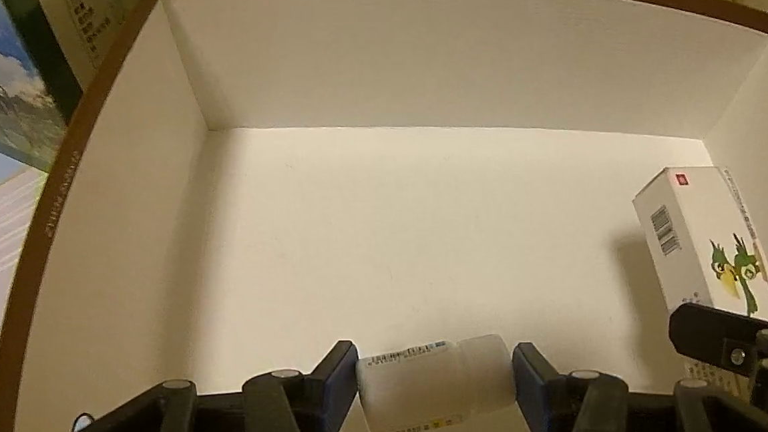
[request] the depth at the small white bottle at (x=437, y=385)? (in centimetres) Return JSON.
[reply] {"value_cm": 13.1}
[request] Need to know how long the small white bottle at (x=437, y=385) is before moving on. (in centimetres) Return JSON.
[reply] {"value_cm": 4.3}
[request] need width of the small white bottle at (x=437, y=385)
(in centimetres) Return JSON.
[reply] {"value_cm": 2.3}
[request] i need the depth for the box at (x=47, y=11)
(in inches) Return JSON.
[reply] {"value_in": 6.0}
